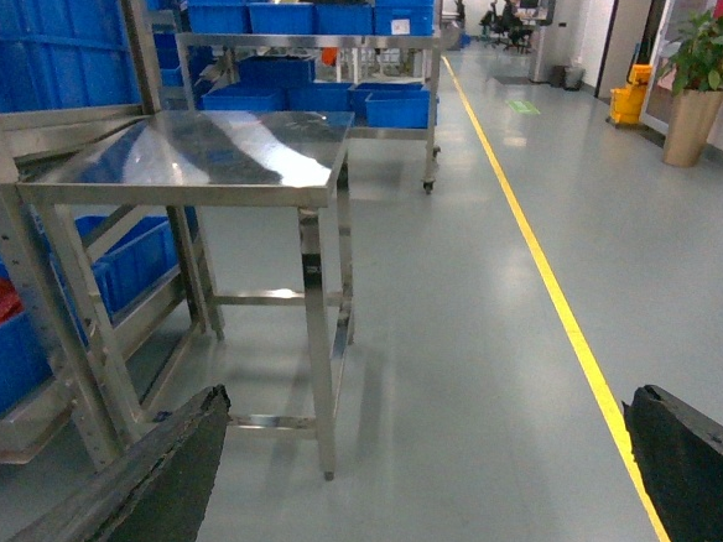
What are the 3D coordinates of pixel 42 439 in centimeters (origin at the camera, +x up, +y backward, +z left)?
(-34.9, -103.1, 65.6)

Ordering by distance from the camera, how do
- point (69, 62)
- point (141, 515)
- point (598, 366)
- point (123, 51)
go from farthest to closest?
point (598, 366), point (123, 51), point (69, 62), point (141, 515)

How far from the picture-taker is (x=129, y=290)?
1.494 meters

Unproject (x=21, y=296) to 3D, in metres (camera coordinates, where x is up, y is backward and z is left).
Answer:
(-0.048, -0.953, 0.639)

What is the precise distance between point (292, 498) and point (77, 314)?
64.9 cm

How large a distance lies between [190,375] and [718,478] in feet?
5.551

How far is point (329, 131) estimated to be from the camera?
1.203 meters

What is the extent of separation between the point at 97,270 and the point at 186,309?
0.654 metres

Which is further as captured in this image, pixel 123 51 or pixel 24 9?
pixel 123 51

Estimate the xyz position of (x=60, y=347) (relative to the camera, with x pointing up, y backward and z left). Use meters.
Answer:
(-0.155, -1.018, 0.609)

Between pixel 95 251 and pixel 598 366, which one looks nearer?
pixel 95 251

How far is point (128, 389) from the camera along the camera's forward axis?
3.799ft

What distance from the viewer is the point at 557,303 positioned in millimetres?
1987

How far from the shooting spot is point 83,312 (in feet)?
3.357

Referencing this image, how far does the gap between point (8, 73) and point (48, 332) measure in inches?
22.72

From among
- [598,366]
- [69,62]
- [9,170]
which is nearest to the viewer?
[9,170]

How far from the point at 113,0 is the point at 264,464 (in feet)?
4.137

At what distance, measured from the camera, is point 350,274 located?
5.271ft

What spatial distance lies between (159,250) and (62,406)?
0.683 m

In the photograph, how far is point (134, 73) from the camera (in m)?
1.406

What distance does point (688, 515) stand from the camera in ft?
0.266

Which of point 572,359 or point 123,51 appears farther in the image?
point 572,359

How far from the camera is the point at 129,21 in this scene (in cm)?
129.9
